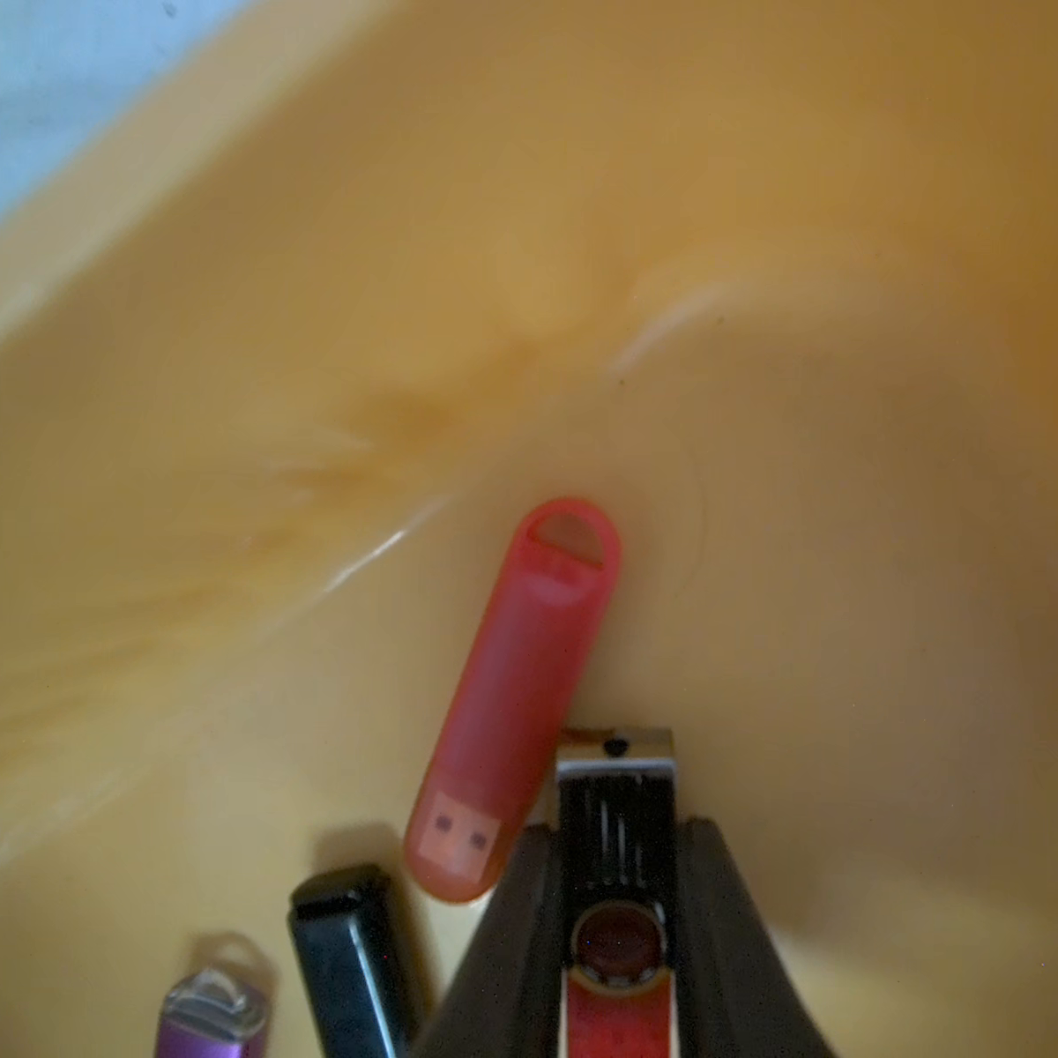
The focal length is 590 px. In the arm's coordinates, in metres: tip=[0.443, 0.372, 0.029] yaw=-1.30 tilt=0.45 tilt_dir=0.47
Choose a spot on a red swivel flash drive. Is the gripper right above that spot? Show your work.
Red swivel flash drive: at (616, 826)
Going straight down, the gripper lands at: (617, 857)
Gap right in the image ≈ 0.000 m
Gap up in the image ≈ 0.009 m
Image right, in the arm's axes = (cos(yaw), sin(yaw)) = (cos(-1.30), sin(-1.30)) = (0.267, -0.964)
Image up, in the arm's axes = (-sin(yaw), cos(yaw)) = (0.964, 0.267)
Move = gap right × image right + gap up × image up = 0.000 × (0.267, -0.964) + 0.009 × (0.964, 0.267) = (0.009, 0.002) m
Goal = tip + move = (0.443, 0.372) + (0.009, 0.002) = (0.452, 0.374) m
Length of the move = √(0.009² + 0.002²) = 0.009 m
Lined up (within 0.02 m)? 0.009 < 0.02, so yes
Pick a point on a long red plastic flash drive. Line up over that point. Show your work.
Long red plastic flash drive: at (519, 676)
Going straight down, the gripper lands at: (617, 857)
Gap right in the image ≈ -0.015 m
Gap up in the image ≈ 0.027 m
Image right, in the arm's axes = (cos(yaw), sin(yaw)) = (cos(-1.30), sin(-1.30)) = (0.267, -0.964)
Image up, in the arm's axes = (-sin(yaw), cos(yaw)) = (0.964, 0.267)
Move = gap right × image right + gap up × image up = -0.015 × (0.267, -0.964) + 0.027 × (0.964, 0.267) = (0.022, 0.022) m
Goal = tip + move = (0.443, 0.372) + (0.022, 0.022) = (0.465, 0.394) m
Length of the move = √(0.022² + 0.022²) = 0.031 m
Already lined up (within 0.02 m)? 0.031 ≥ 0.02, so no
